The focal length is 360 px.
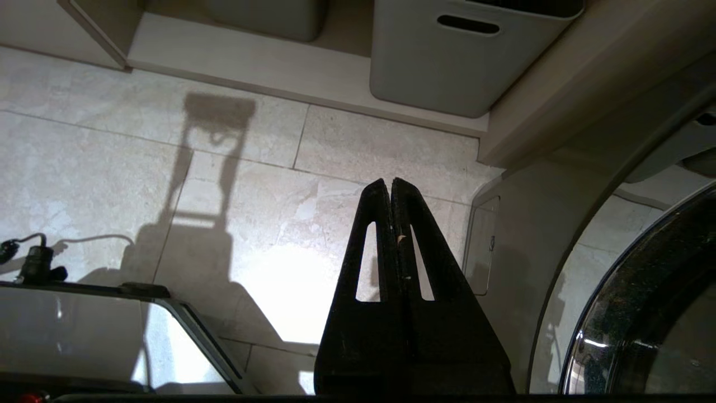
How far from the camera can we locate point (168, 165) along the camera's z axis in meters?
0.70

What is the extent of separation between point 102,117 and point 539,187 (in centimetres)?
79.5

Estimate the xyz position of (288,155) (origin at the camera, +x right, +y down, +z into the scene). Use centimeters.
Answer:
(-14.0, -8.8, 72.2)

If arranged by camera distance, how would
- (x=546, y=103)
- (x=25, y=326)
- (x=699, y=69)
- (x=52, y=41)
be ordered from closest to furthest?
(x=699, y=69), (x=25, y=326), (x=546, y=103), (x=52, y=41)

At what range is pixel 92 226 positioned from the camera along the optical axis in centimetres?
66.9

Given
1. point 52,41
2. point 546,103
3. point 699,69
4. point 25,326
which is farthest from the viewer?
point 52,41

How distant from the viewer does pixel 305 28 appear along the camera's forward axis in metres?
0.68

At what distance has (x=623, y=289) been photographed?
0.28m

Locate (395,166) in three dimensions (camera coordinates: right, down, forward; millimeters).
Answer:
(71, -67, 730)

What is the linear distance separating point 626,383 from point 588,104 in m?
0.33

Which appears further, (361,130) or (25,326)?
(361,130)

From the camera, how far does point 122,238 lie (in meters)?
0.67

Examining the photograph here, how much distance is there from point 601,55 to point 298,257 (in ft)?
1.78

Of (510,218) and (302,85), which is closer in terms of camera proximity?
(510,218)

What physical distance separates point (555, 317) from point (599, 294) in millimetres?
76

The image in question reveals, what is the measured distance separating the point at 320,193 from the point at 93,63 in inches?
20.78

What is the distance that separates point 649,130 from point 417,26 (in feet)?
0.98

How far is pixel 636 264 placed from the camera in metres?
0.27

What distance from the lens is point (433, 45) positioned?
1.692 ft

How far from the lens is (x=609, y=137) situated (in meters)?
0.35

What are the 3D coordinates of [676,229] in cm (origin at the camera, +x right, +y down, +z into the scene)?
(21.8, 2.1, 24.8)

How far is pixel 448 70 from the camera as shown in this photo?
56.8cm

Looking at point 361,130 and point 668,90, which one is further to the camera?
point 361,130
